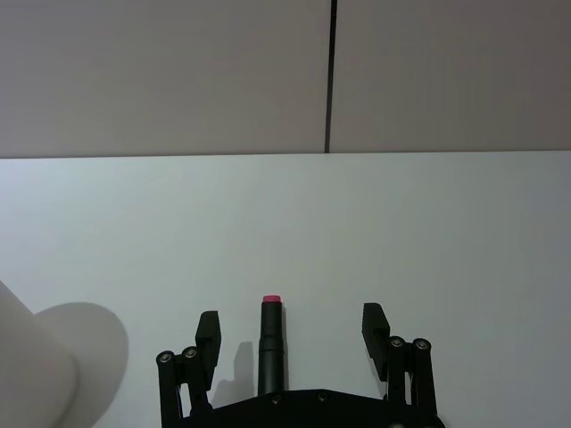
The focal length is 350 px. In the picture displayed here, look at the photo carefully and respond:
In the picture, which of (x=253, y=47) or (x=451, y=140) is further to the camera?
(x=451, y=140)

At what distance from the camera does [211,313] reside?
0.167 metres

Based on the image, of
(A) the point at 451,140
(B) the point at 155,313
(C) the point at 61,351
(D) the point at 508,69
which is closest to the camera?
(C) the point at 61,351

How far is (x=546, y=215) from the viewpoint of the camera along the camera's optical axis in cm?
29.3

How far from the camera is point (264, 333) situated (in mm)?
214

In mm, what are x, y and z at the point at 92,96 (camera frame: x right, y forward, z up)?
(-172, 314, 106)

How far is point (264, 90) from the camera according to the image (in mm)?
303

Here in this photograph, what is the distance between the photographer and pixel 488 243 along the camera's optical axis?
279 mm

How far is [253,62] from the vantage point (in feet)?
0.929

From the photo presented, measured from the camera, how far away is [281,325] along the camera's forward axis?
22.2cm

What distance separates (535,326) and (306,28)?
264 mm

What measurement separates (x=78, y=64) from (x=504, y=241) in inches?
14.86

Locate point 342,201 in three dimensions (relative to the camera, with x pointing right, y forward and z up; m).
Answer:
(0.053, 0.315, 0.012)

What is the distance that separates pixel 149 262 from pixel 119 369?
0.083 metres

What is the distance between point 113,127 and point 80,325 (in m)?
0.190

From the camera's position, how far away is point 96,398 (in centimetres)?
21.7

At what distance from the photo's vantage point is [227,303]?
10.06 inches

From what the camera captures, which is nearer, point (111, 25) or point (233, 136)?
point (111, 25)

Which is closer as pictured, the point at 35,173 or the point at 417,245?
the point at 417,245

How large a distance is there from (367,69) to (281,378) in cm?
23.7

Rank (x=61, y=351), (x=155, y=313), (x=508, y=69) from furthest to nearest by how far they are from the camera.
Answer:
(x=508, y=69) > (x=155, y=313) > (x=61, y=351)

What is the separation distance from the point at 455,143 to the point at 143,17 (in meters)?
0.293

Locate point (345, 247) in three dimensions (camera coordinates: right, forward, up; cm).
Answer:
(5.1, 28.5, -2.7)
